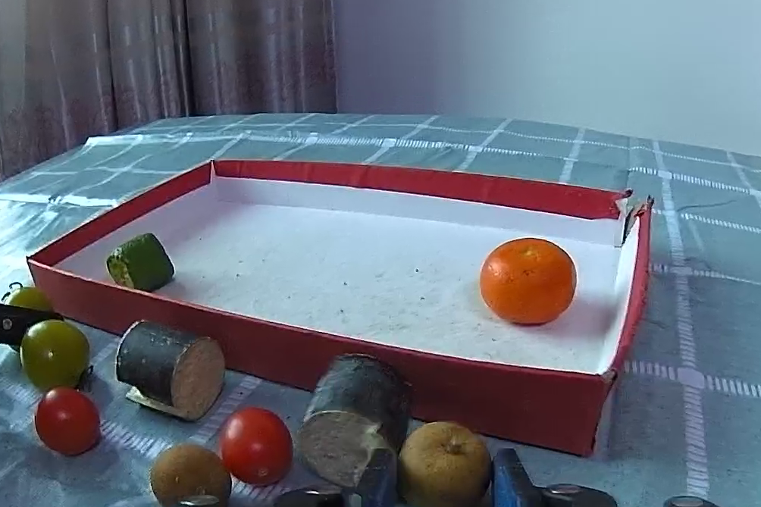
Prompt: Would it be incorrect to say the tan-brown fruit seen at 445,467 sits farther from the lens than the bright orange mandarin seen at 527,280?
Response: Yes

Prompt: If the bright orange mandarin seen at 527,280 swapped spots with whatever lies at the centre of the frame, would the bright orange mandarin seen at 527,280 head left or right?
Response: Left

